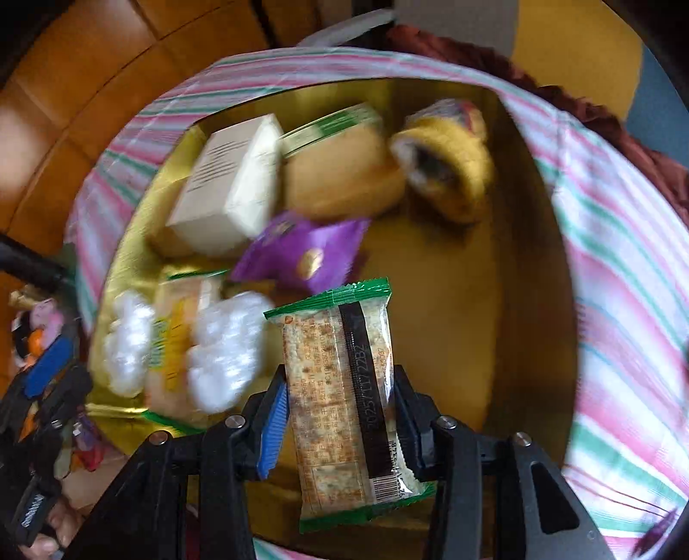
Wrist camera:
What is the distance between the camera and the green-edged cracker packet @ (339, 387)? A rough figure will do. Reply in plain English. The green-edged cracker packet @ (339, 387) sits 100 millimeters from the camera.
What is the distance between the camera and pixel (190, 138)? A rough figure will do. Reply in plain English. Pixel (190, 138) sits 184 millimeters from the camera.
What is the distance between the camera and pixel (537, 238)? A rough figure will do. Reply in plain English. Pixel (537, 238) sits 120 millimeters from the camera.
What is the distance between the camera and pixel (385, 224)? A rough figure will do. Reply in plain English. Pixel (385, 224) sits 155 millimeters from the camera.
What is the distance between the camera and pixel (539, 412)? A rough figure will do. Reply in plain English. Pixel (539, 412) sits 99 millimeters from the camera.
What is the distance between the camera and pixel (181, 214)? A rough figure will do. Reply in plain English. Pixel (181, 214) sits 126 millimeters from the camera.
Estimate the camera's range to pixel (271, 312). A rough figure will do. Reply in plain English. From where the picture was taken, pixel (271, 312) is about 113 millimeters away.
